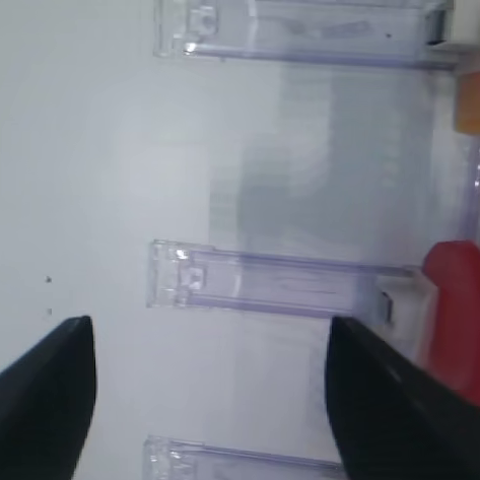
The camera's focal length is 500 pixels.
- can u tell if the standing red slice at (466,316) is left or right of gripper
- Right
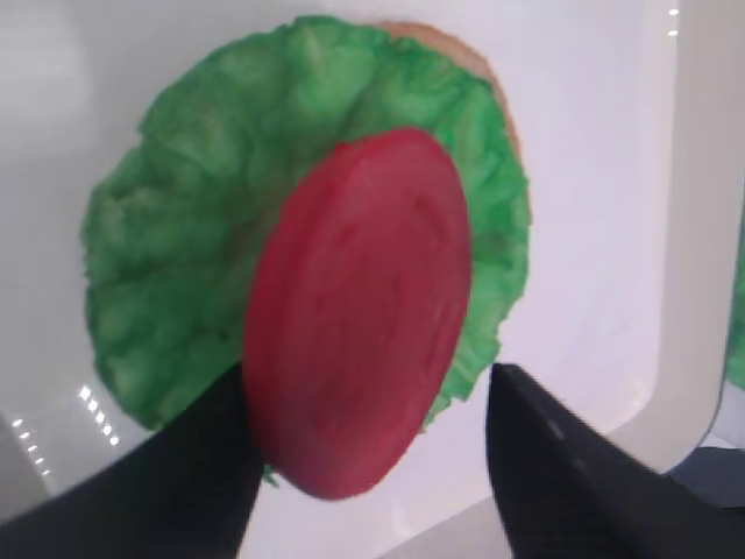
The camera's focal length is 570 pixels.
- can u tell if the green lettuce leaf at (186,233) is left or right of gripper
- Left
